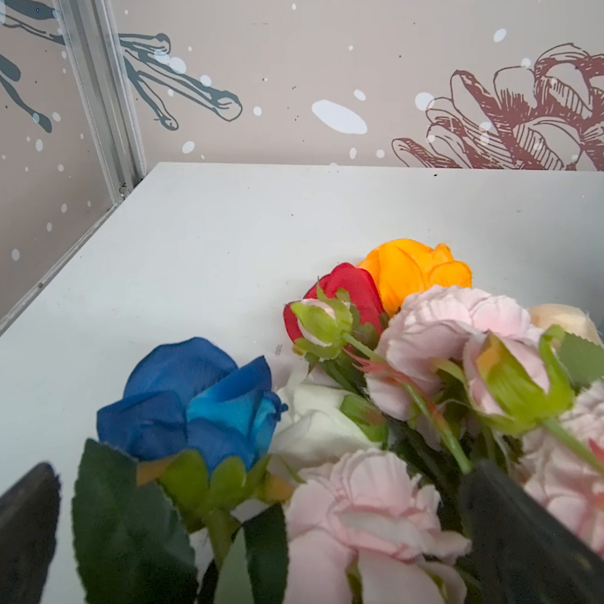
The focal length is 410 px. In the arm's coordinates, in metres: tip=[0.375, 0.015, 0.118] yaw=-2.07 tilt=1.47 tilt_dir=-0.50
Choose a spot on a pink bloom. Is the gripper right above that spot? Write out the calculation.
Pink bloom: pixel (361, 515)
Spot straight below the gripper: (266, 568)
Error right in the image ≈ 0.030 m
Error up in the image ≈ 0.015 m
Image right, in the arm's axes = (cos(yaw), sin(yaw)) = (cos(-2.07), sin(-2.07)) = (-0.479, -0.878)
Image up, in the arm's axes = (-sin(yaw), cos(yaw)) = (0.878, -0.479)
Move = error right × image right + error up × image up = 0.030 × (-0.479, -0.878) + 0.015 × (0.878, -0.479) = (-0.001, -0.034) m
New position = tip + move = (0.375, 0.015) + (-0.001, -0.034) = (0.374, -0.019) m
Distance to move = √((-0.001)² + (-0.034)²) = 0.034 m
Lined up (within 0.02 m)? 0.034 ≥ 0.02, so no
